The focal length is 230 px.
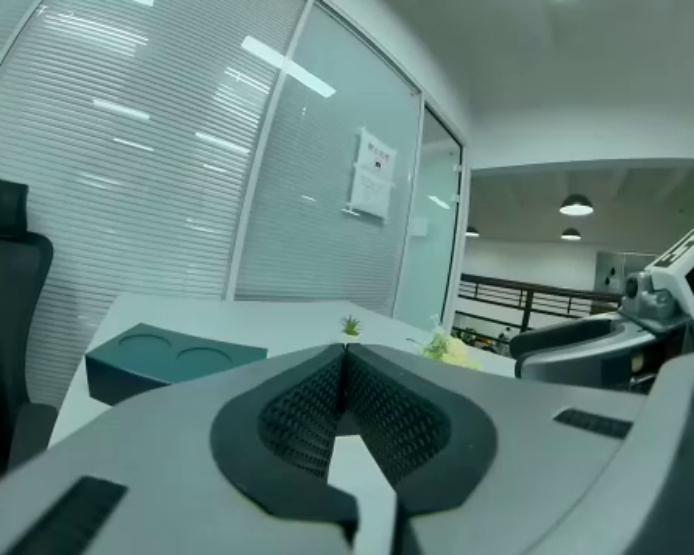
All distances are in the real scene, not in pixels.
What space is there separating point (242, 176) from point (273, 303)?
0.54m

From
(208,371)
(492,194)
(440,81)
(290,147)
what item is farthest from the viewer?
(492,194)

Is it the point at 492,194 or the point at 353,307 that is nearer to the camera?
the point at 353,307

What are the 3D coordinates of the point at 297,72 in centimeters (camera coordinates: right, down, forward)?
(-24.4, -97.4, 85.5)

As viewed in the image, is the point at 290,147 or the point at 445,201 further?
the point at 445,201

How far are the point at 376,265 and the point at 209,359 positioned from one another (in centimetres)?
124.0

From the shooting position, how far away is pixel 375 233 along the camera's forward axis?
1429mm

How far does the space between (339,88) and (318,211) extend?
717 millimetres

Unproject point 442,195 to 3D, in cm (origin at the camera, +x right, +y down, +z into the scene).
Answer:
(91.3, -75.6, 205.6)

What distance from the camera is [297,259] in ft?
3.59

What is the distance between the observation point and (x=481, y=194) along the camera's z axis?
4078mm

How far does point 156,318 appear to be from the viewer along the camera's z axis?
1.793 ft

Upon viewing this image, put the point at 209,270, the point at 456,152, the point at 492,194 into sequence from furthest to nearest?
the point at 492,194 > the point at 456,152 > the point at 209,270

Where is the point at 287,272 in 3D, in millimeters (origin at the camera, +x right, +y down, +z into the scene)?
(-273, -21, 1073)

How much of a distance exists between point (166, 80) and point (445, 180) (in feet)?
7.39

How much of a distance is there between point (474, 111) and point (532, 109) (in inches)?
28.00

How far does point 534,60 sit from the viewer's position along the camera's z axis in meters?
1.63

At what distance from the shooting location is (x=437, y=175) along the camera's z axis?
6.407ft

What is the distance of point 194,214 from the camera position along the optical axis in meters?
0.75

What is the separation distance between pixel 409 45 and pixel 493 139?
4.869 feet

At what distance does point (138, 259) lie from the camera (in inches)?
25.74

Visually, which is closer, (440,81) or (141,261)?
(141,261)

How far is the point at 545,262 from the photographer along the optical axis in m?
4.19
